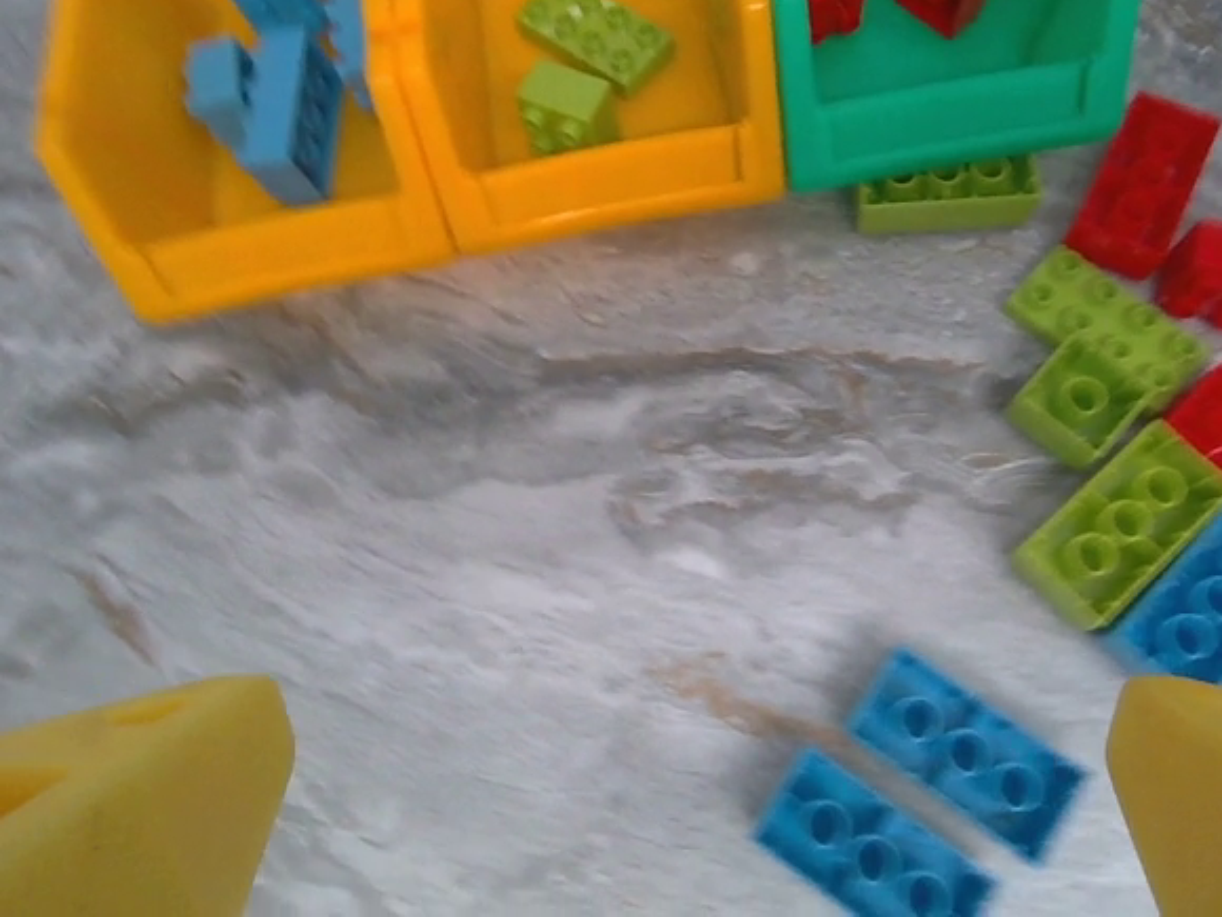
Laying a cloth over one half of the frame, right or left, which half leaves the blue brick at <934, 728> covered?
right

Starting from the middle of the photo, should the arm slide right or left to avoid the blue brick at <934, 728>?
left

